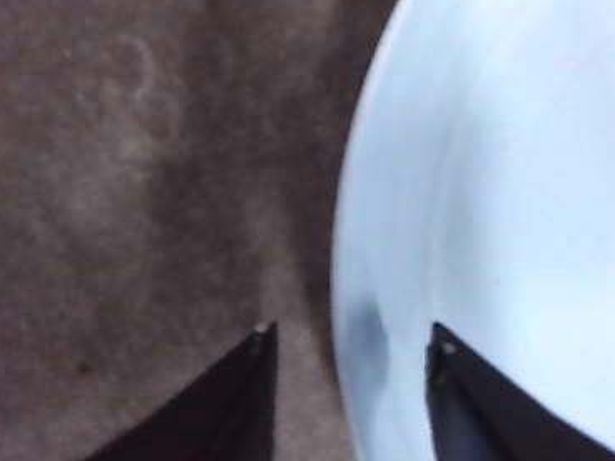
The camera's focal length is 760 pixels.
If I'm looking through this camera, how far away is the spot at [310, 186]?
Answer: The camera is 14.5 centimeters from the spot at [310, 186].
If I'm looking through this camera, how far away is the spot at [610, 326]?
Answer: The camera is 15.2 centimeters from the spot at [610, 326].
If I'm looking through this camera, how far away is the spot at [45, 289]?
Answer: The camera is 14.0 centimeters from the spot at [45, 289].
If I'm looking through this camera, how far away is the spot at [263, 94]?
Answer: The camera is 14.3 centimeters from the spot at [263, 94].
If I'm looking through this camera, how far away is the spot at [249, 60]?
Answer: The camera is 14.2 centimeters from the spot at [249, 60].
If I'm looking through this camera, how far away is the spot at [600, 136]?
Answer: The camera is 14.8 centimeters from the spot at [600, 136].
